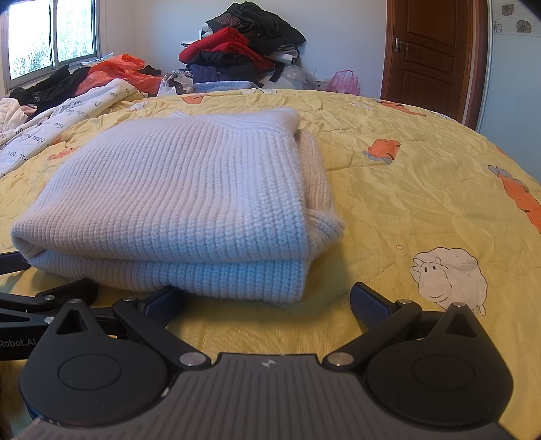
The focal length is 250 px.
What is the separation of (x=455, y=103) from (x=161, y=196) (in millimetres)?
2825

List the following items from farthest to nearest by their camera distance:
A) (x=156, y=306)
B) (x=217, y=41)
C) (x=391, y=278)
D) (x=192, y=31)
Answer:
(x=192, y=31), (x=217, y=41), (x=391, y=278), (x=156, y=306)

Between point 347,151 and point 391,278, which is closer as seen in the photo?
point 391,278

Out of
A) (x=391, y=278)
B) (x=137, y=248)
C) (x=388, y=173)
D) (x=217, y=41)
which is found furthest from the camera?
(x=217, y=41)

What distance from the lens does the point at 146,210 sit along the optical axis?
0.125m

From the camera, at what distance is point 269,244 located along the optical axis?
0.371ft

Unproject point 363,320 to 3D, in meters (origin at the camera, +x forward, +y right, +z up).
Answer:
(0.113, 0.048, -0.047)

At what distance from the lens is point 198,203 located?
12.8 centimetres

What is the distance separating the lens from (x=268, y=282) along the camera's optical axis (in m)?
0.126

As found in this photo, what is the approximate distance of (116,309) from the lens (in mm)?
74

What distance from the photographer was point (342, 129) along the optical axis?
1.325 feet

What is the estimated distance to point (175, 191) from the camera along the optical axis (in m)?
0.137

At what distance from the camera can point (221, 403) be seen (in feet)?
0.137

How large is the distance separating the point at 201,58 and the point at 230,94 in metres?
1.252

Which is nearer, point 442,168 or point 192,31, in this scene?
point 442,168

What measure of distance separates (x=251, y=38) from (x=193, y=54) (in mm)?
462

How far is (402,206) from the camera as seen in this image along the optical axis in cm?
21.7

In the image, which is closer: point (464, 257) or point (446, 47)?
point (464, 257)

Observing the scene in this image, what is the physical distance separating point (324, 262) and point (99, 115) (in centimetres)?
74.0

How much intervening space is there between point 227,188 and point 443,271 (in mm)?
161

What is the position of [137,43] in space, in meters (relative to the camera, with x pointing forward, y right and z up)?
(2.027, -1.492, 2.081)

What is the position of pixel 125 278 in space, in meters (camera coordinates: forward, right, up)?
(0.130, -0.084, -0.031)

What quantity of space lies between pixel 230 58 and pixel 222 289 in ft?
5.864
